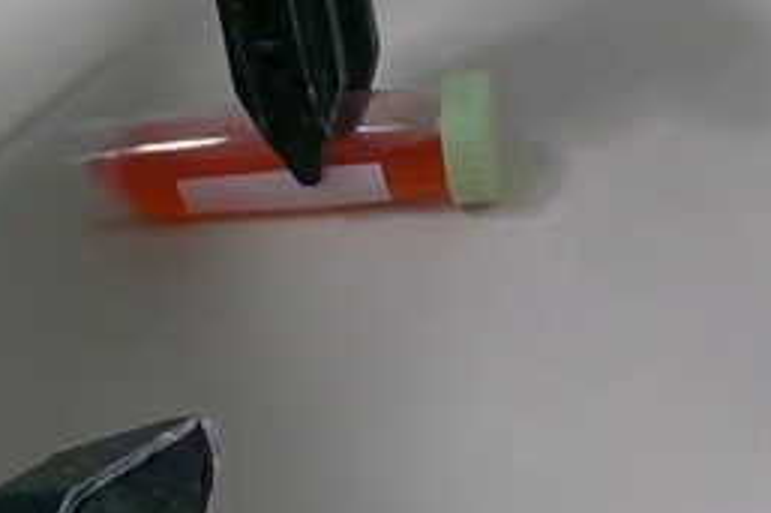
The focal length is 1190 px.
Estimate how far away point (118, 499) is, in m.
0.079
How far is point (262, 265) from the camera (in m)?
0.299
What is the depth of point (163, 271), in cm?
30.0
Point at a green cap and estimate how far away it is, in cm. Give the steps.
Position in the image: (469, 118)
Edge pixels: (464, 72), (476, 204)
Size in the image = √((476 - 464)² + (204 - 72)²) = 133 px
Real size ≈ 3.6 cm
Depth = focal length · real size / size in the image = 1190 · 3.6 / 133 = 32.2 cm
